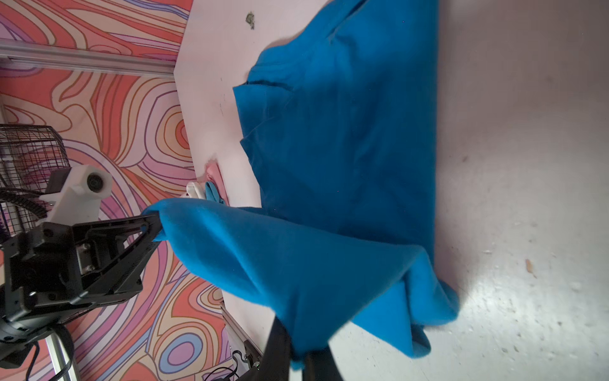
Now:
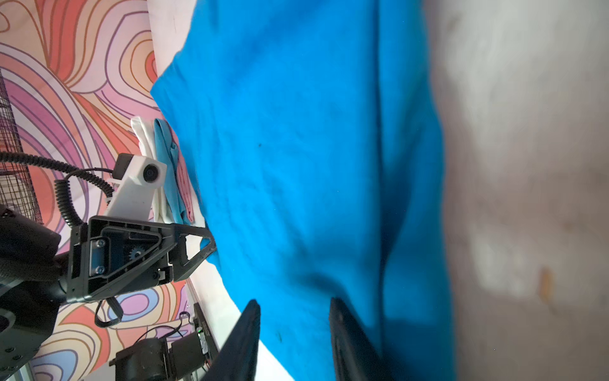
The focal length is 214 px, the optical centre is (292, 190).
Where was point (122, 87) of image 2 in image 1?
[158, 155]
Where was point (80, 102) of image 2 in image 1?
[126, 174]
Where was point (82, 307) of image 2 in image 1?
[136, 363]
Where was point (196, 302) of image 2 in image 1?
[245, 339]
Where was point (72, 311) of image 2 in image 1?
[128, 369]
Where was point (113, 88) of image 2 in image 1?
[151, 157]
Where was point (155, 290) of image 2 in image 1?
[199, 335]
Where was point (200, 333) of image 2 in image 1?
[257, 367]
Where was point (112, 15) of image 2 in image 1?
[148, 99]
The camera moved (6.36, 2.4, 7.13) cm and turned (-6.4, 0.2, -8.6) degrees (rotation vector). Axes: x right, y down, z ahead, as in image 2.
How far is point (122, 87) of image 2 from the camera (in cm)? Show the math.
Same point in image 1: (158, 155)
Lens distortion: small
Without the rotation = (158, 155) rotated by (6.4, -0.2, 8.6) degrees = (162, 109)
Parallax in x = 162 - 122 = 40 px
Pixels from centre = 162 - 292 = -130 px
Depth = (focal length * move right - pixels from centre * move ahead) / parallax = (214 * 6.36 - (-130) * 7.13) / 40 = (1361.04 - (-926.9)) / 40 = 2287.94 / 40 = 57.2 cm
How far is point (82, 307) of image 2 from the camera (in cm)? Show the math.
Same point in image 1: (136, 363)
Lens distortion: small, but non-square pixels can throw off triangulation
Depth by eye: about 56.2 cm
